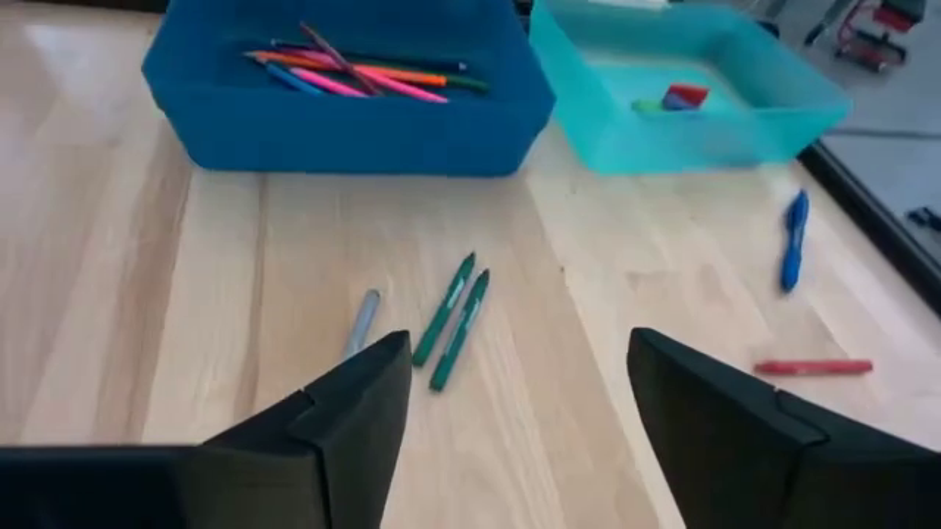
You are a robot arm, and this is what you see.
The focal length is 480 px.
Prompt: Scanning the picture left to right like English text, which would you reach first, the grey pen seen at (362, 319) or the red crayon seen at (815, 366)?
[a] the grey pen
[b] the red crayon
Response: [a]

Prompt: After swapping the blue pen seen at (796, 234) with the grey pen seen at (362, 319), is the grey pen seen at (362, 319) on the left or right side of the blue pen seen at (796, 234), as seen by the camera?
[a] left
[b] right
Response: [b]

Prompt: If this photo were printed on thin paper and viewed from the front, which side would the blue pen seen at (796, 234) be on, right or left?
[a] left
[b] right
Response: [b]

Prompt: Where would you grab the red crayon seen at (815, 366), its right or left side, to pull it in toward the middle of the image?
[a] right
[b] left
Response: [b]

